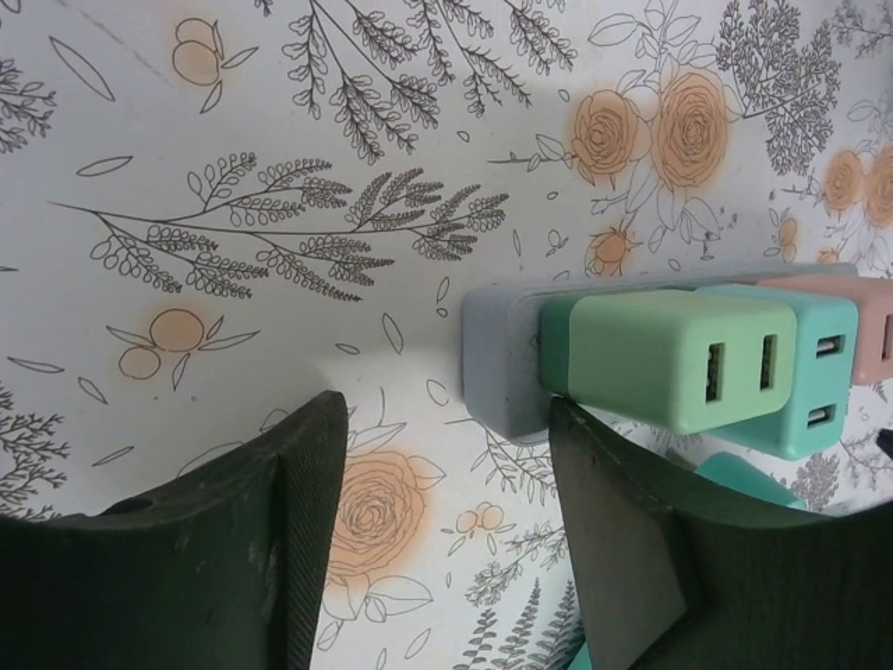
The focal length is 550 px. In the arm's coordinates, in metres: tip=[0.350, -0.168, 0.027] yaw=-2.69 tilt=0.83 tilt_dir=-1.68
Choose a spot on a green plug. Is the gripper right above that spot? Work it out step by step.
Green plug: at (670, 360)
Going straight down, the gripper lands at: (416, 388)
Gap right in the image: about 0.022 m
Gap up in the image: about 0.020 m
Image right, in the arm's axes = (cos(yaw), sin(yaw)) = (cos(-2.69), sin(-2.69)) = (-0.900, -0.436)
Image up, in the arm's axes = (-sin(yaw), cos(yaw)) = (0.436, -0.900)
Move = gap right * image right + gap up * image up = 0.022 * (-0.900, -0.436) + 0.020 * (0.436, -0.900) = (-0.011, -0.028) m
Target = tip + move = (0.350, -0.168) + (-0.011, -0.028) = (0.339, -0.196) m
Length of the move = sqrt((-0.011)^2 + (-0.028)^2) = 0.030 m
Lined up (within 0.02 m)? 0.030 >= 0.02, so no
